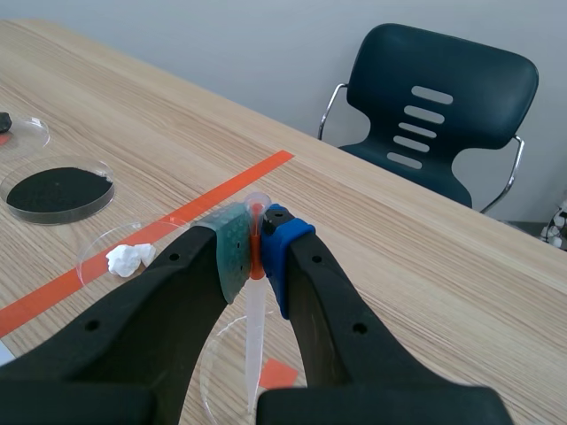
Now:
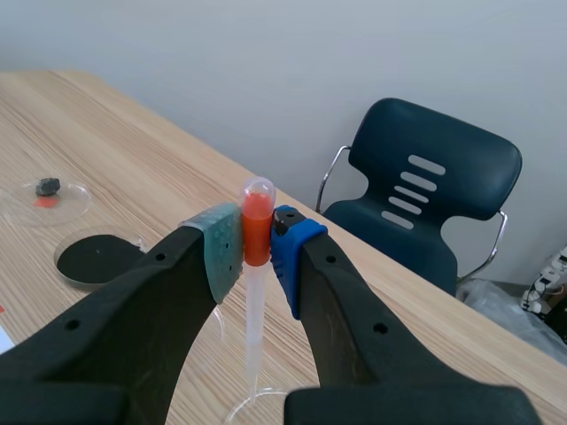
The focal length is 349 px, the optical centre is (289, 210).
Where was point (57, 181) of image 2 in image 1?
[6, 115]
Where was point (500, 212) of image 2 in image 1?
[515, 138]
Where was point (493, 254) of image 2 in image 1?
[510, 183]
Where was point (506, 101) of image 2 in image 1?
[518, 15]
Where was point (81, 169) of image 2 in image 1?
[40, 107]
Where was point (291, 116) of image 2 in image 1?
[282, 57]
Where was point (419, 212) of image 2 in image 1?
[427, 149]
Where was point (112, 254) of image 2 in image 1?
[74, 186]
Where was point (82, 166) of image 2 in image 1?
[41, 104]
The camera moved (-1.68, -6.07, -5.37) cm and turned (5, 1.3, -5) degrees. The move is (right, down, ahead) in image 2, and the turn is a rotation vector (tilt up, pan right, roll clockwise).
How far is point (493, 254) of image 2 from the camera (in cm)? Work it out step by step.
In image 1: (510, 183)
Lens distortion: small
Corrected for the turn = (510, 183) rotated by (-5, -1.3, 5) degrees = (499, 232)
Parallax in y = 232 - 254 = -22 px
Pixels from centre = 232 - 210 = 22 px
Depth = (focal length × move down - pixels from centre × move ahead) / parallax = (349 × (-6.07) - 22 × (-5.37)) / (-22) = (-2118.43 - (-118.14)) / (-22) = -2000.29 / (-22) = 90.9 cm
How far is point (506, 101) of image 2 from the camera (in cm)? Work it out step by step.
In image 1: (518, 15)
Lens distortion: small
Corrected for the turn = (518, 15) rotated by (-5, -1.3, 5) degrees = (512, 74)
Parallax in y = 74 - 101 = -27 px
Pixels from centre = 74 - 210 = -136 px
Depth = (focal length × move down - pixels from centre × move ahead) / parallax = (349 × (-6.07) - (-136) × (-5.37)) / (-27) = (-2118.43 - 730.32) / (-27) = -2848.75 / (-27) = 105.5 cm
